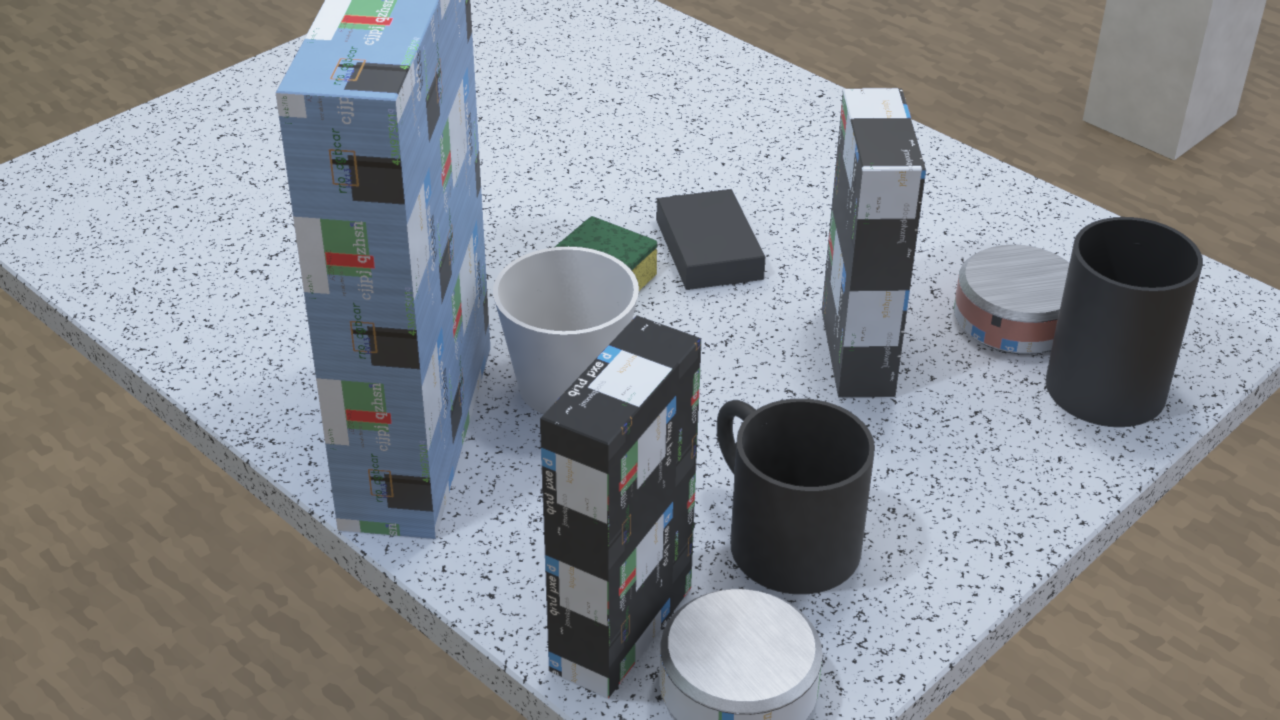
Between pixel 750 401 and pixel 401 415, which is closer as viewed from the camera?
pixel 401 415

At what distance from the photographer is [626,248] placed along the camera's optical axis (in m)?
1.183

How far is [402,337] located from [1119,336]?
43.8cm

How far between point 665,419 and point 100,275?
1.737ft

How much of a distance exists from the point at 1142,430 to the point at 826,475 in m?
0.223

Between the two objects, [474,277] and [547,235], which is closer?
[474,277]

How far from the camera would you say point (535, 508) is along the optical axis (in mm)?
1029

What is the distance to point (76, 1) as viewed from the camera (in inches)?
123.80

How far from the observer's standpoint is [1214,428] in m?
1.098

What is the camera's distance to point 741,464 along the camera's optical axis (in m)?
0.948

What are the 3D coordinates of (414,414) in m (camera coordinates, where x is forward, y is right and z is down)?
(0.947, -0.124, 0.030)

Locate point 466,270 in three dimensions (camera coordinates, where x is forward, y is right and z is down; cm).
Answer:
(103.6, -10.4, -5.4)

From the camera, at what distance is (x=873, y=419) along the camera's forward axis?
43.08 inches

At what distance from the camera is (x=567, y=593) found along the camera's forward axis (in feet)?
2.896

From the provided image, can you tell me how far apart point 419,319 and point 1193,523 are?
1.470 m

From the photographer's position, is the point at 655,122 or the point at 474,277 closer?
the point at 474,277

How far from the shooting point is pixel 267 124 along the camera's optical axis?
1.360 m
